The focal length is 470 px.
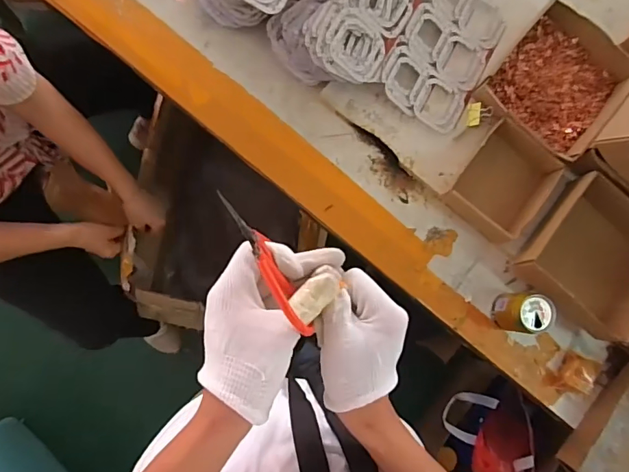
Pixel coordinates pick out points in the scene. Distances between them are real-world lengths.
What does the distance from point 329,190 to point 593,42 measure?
1.649ft

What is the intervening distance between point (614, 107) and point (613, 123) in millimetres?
46

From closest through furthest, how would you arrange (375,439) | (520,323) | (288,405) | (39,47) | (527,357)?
(375,439) → (288,405) → (520,323) → (527,357) → (39,47)

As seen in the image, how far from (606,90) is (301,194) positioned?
1.783 feet

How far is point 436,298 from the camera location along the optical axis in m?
0.77

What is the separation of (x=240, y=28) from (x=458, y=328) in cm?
60.5

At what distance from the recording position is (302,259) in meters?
0.35

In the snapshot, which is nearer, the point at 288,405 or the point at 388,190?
the point at 288,405

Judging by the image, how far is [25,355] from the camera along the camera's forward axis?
125.0 centimetres

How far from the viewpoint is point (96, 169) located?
854 mm

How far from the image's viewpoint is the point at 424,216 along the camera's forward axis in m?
0.78

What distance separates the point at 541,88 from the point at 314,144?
39.1 cm

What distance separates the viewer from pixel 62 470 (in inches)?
47.26

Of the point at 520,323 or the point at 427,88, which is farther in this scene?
the point at 427,88

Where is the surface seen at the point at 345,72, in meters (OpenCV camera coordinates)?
(0.047, -0.246, 0.712)

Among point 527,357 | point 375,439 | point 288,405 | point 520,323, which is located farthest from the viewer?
point 527,357

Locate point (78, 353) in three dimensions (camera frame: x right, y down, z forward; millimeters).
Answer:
(-641, 321, 1272)

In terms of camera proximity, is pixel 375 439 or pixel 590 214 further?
pixel 590 214

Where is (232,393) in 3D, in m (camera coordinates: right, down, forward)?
(-0.054, 0.104, 0.304)

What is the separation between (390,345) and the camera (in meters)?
0.35

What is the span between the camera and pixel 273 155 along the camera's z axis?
76.8 cm

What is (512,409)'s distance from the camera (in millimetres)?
1144

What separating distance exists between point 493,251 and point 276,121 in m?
0.42
